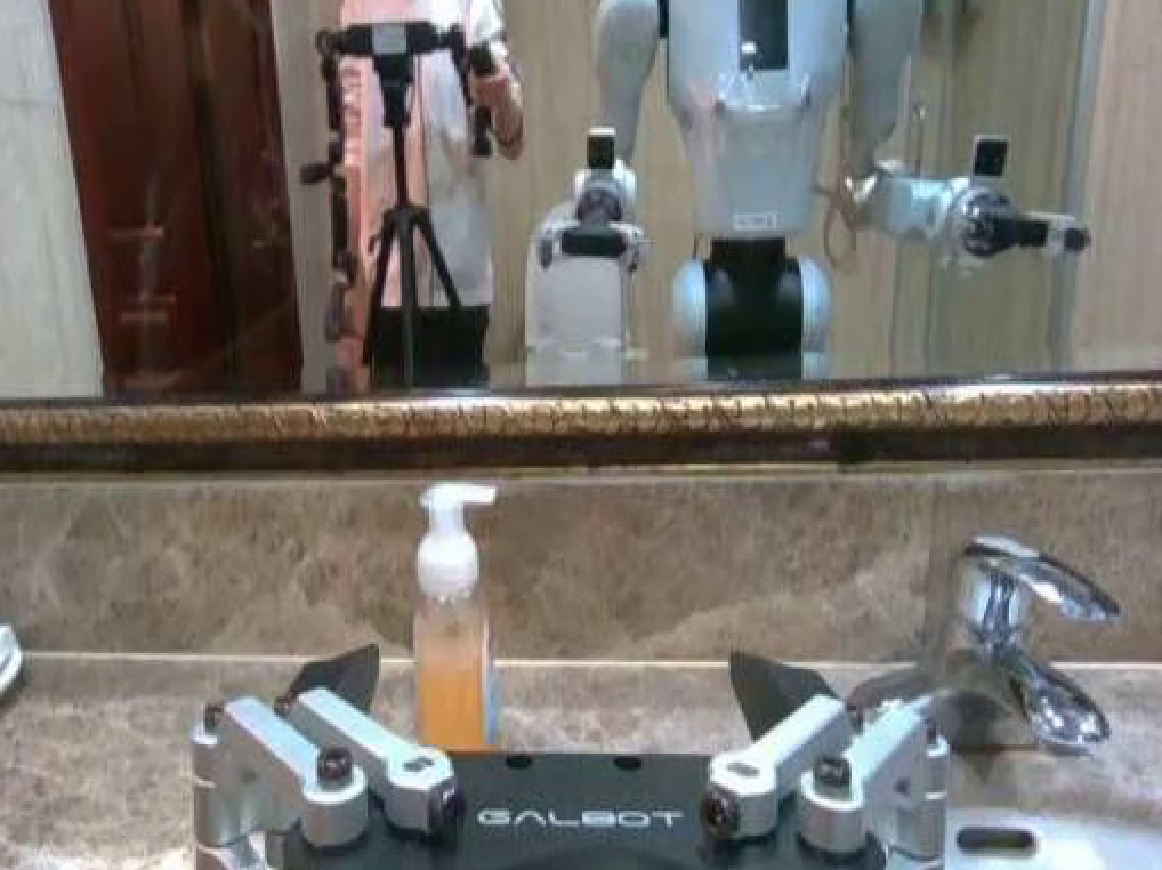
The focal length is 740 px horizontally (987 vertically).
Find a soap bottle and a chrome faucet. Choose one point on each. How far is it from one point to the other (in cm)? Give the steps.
Soap bottle: at (455, 683), depth ≈ 48.1 cm
Chrome faucet: at (989, 690), depth ≈ 46.4 cm
Difference across the image ≈ 33.8 cm
Depth difference = 48.1 - 46.4 = 1.7 cm
Total distance = √(difference across the image² + depth difference²) = √(33.8² + 1.7²) = 33.8 cm
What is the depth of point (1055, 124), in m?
2.15
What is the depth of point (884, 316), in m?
2.67
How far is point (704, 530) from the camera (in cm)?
57.5
